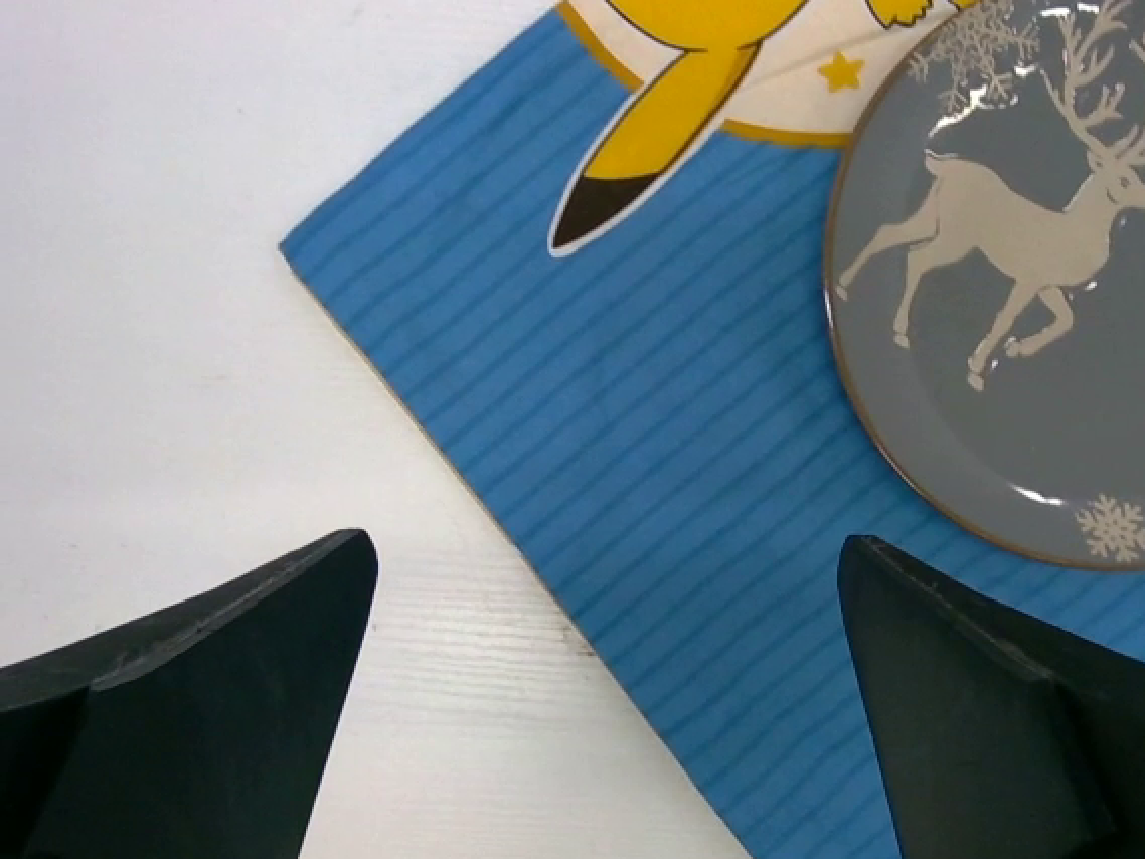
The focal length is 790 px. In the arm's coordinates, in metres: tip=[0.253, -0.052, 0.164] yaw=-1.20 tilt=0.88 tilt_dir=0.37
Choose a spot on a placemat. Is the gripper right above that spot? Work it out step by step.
Placemat: pixel (667, 507)
Going straight down, the gripper lands at: (621, 503)
Gap right in the picture ≈ 0.017 m
Gap up in the picture ≈ -0.001 m
Picture right, in the arm's axes = (cos(yaw), sin(yaw)) = (cos(-1.20), sin(-1.20)) = (0.362, -0.932)
Picture up, in the arm's axes = (-sin(yaw), cos(yaw)) = (0.932, 0.362)
Move = gap right · picture right + gap up · picture up = 0.017 · (0.362, -0.932) + (-0.001) · (0.932, 0.362) = (0.005, -0.016) m
New position = tip + move = (0.253, -0.052) + (0.005, -0.016) = (0.258, -0.068) m
Distance to move = √(0.005² + (-0.016)²) = 0.017 m
Lined up (within 0.02 m)? 0.017 < 0.02, so yes
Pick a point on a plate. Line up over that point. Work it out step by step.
Plate: pixel (1087, 266)
Going straight down, the gripper lands at: (621, 503)
Gap right in the picture ≈ 0.171 m
Gap up in the picture ≈ 0.088 m
Picture right, in the arm's axes = (cos(yaw), sin(yaw)) = (cos(-1.20), sin(-1.20)) = (0.362, -0.932)
Picture up, in the arm's axes = (-sin(yaw), cos(yaw)) = (0.932, 0.362)
Move = gap right · picture right + gap up · picture up = 0.171 · (0.362, -0.932) + 0.088 · (0.932, 0.362) = (0.144, -0.128) m
New position = tip + move = (0.253, -0.052) + (0.144, -0.128) = (0.397, -0.180) m
Distance to move = √(0.144² + (-0.128)²) = 0.193 m
Lined up before moving (within 0.02 m)? 0.193 ≥ 0.02, so no
